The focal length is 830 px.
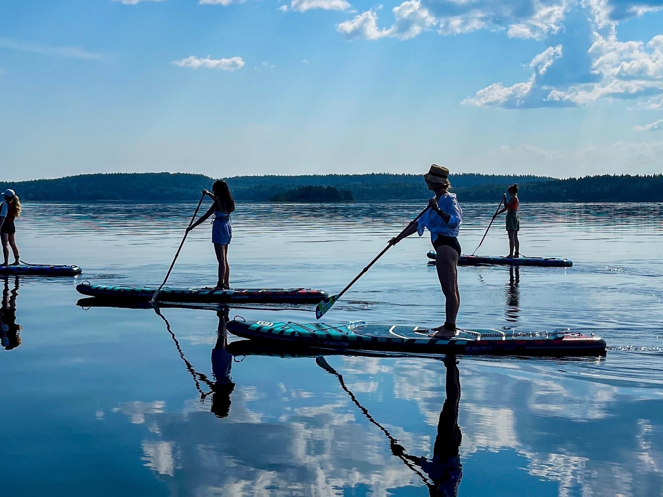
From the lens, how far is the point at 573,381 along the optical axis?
9779mm

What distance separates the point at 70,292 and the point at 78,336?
6069mm

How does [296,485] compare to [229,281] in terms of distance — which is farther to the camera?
[229,281]

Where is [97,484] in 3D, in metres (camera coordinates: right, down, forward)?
(-1.77, 1.79, 6.18)

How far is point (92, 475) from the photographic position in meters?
6.38

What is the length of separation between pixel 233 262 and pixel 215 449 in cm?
1988

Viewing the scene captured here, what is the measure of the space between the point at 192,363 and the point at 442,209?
4.06 meters

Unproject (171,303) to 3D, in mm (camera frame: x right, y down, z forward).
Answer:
(-3209, 1104, 16525)

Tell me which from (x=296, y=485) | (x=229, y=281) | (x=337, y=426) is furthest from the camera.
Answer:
(x=229, y=281)

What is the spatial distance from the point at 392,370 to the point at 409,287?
9472mm

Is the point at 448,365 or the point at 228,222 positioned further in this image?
the point at 228,222

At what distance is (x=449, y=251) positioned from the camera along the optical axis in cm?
1175

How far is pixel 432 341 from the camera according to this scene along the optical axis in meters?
11.3

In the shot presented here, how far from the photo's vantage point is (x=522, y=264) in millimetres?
25424

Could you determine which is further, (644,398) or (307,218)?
(307,218)

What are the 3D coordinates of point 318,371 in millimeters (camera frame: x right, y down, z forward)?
(-161, 1547, 10411)

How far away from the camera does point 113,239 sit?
37.9 m

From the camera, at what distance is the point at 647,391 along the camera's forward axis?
9.28m

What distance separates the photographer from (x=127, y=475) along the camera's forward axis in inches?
252

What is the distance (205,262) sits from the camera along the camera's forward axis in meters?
26.8

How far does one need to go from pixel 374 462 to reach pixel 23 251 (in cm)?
2783

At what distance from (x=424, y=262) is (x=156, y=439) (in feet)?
68.4

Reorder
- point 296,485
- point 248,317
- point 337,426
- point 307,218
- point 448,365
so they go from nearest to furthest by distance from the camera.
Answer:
point 296,485 < point 337,426 < point 448,365 < point 248,317 < point 307,218
